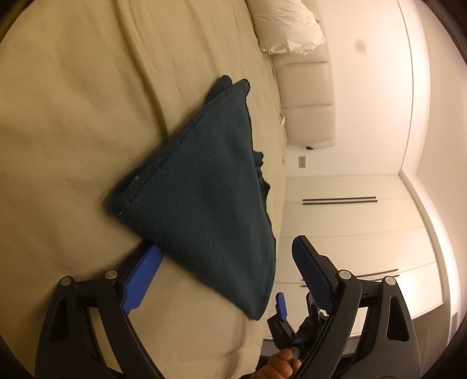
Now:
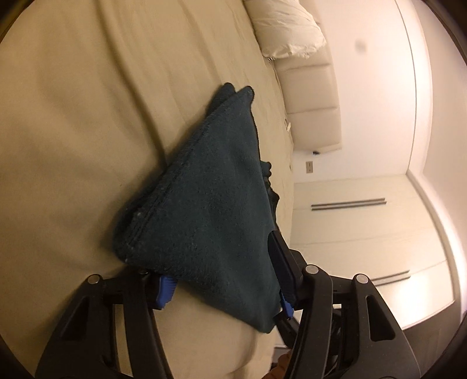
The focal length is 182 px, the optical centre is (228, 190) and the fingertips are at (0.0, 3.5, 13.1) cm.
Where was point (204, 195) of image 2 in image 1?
[198, 173]
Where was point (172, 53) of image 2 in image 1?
[177, 46]
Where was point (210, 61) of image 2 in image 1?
[210, 55]
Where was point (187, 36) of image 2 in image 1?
[190, 31]
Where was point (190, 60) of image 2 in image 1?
[192, 53]
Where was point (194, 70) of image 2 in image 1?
[195, 62]
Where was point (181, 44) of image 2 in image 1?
[185, 38]
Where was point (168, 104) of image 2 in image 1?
[172, 92]
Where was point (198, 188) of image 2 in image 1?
[192, 165]
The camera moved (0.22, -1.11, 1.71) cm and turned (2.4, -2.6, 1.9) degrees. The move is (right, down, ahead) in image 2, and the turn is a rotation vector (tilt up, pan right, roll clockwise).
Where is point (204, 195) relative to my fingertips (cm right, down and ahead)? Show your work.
Match in image 1: (198, 173)
Lens distortion: small
Corrected for the turn = (198, 173) rotated by (-2.4, 2.6, -1.9) degrees = (206, 182)
Shift in y = 182 - 195 = -13 px
Pixels from centre = 182 - 190 = -8 px
Depth = (focal length × move down - pixels from centre × move ahead) / shift = (182 × (-1.11) - (-8) × 1.71) / (-13) = (-202.02 - (-13.68)) / (-13) = -188.34 / (-13) = 14.5 cm
Right of the camera = (x - centre x) × depth / focal length = (204 - 228) × 14.5 / 182 = -1.9 cm
Down from the camera = (y - centre y) × depth / focal length = (195 - 190) × 14.5 / 182 = 0.4 cm
Offset = (right, down, depth) - fingertips = (-1.9, 0.4, 14.5) - (0.0, 3.5, 13.1) = (-1.9, -3.1, 1.4) cm
Between the fingers? no
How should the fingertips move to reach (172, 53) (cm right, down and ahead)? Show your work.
Match in image 1: (177, 46)
Lens distortion: too large to triangulate
Estimated depth ≈ 13.7 cm
Right of the camera ≈ -5.6 cm
Down from the camera ≈ -13.6 cm
Offset = (right, down, depth) - fingertips = (-5.6, -13.6, 13.7) - (0.0, 3.5, 13.1) = (-5.6, -17.1, 0.6) cm
Between the fingers? no
